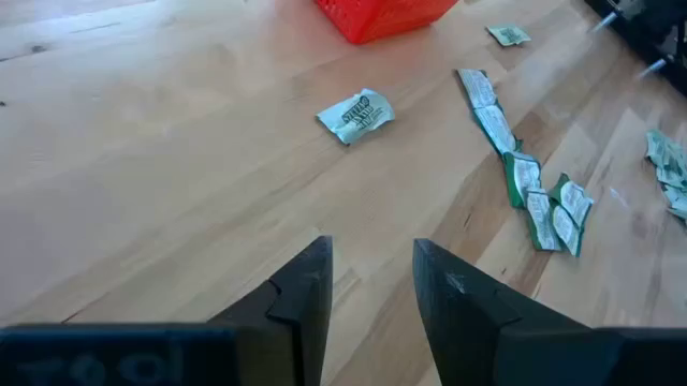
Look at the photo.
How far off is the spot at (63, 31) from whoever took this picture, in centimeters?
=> 19 centimeters
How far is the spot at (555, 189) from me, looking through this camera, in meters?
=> 0.30 meters
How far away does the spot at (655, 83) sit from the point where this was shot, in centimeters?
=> 53 centimeters
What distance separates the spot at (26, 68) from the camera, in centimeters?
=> 17 centimeters
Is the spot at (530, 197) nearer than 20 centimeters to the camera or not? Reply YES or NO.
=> NO
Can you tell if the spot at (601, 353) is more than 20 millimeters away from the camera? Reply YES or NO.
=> YES
